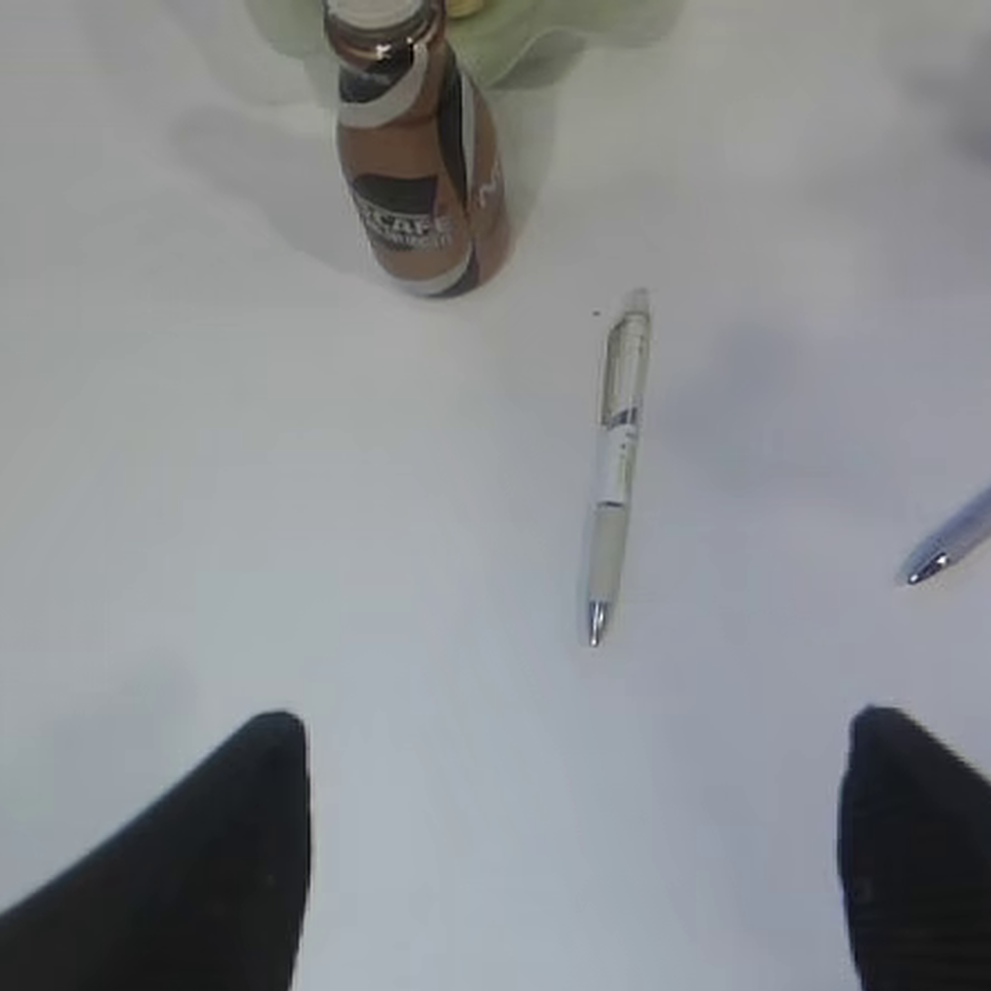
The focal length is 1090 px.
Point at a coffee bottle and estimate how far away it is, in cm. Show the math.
Pixel: (416, 123)
Opposite edges: (343, 157), (492, 128)
Apparent size = √((492 − 343)² + (157 − 128)²) = 152 px
Physical size ≈ 5.3 cm
Depth = focal length × physical size ÷ apparent size = 1090 × 5.3 ÷ 152 = 38.0 cm
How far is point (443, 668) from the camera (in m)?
0.410
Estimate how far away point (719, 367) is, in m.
0.443
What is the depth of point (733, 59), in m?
0.487
